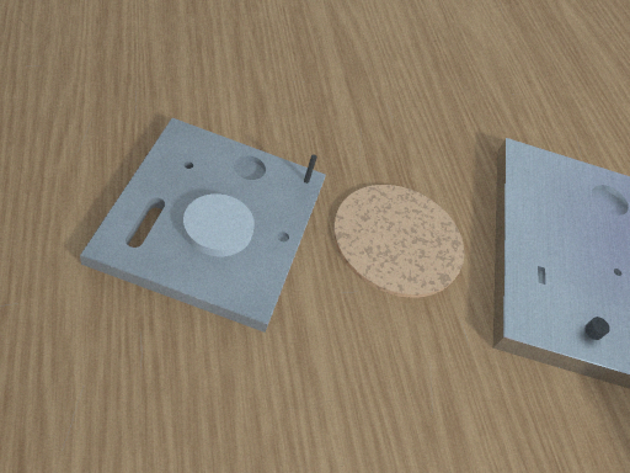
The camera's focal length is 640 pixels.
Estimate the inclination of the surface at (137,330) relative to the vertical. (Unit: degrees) ~90 deg.
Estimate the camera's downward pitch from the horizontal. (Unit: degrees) ~51 deg.
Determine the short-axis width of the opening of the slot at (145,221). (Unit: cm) ~1.1 cm.
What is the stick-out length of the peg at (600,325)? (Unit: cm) ~0.8 cm.
